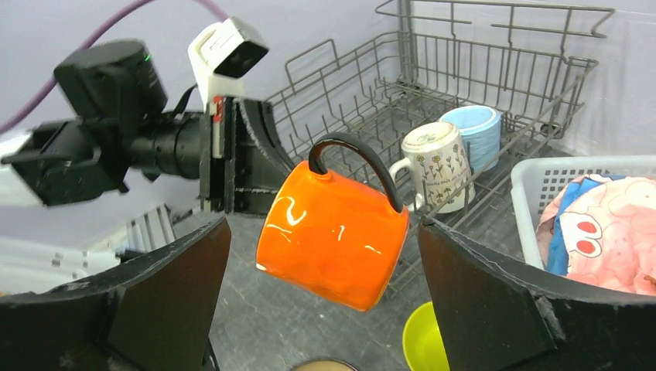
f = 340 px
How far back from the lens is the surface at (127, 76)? Approximately 270 mm.
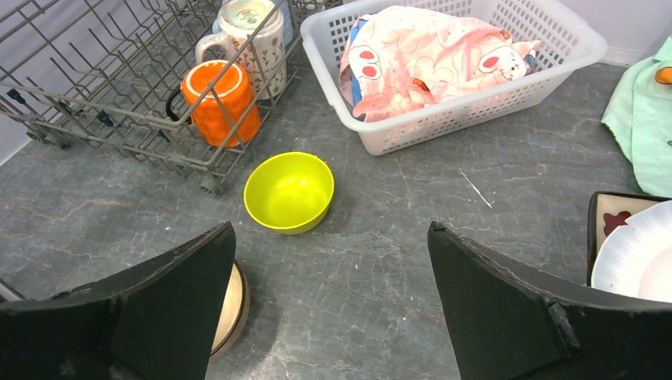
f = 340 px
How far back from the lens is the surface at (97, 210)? Approximately 507 mm.
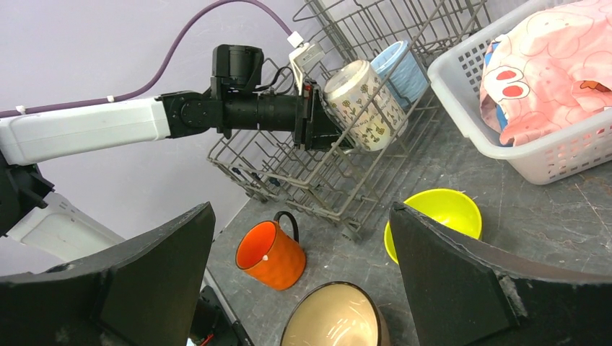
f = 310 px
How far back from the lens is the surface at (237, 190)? Approximately 873 mm.
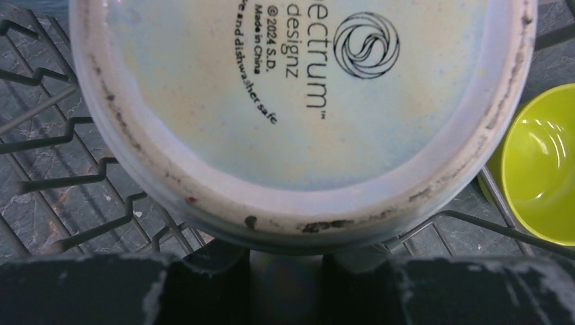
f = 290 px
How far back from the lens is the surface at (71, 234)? Approximately 216 mm.
